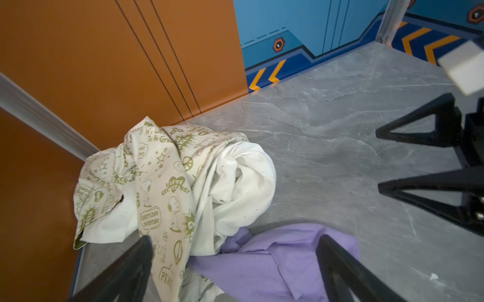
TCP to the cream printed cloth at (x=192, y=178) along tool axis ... 22.7 cm.
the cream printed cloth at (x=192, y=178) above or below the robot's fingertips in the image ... Above.
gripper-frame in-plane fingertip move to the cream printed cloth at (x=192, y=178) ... Left by 8.9 cm, down by 12.2 cm.
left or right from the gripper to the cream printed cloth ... Left.
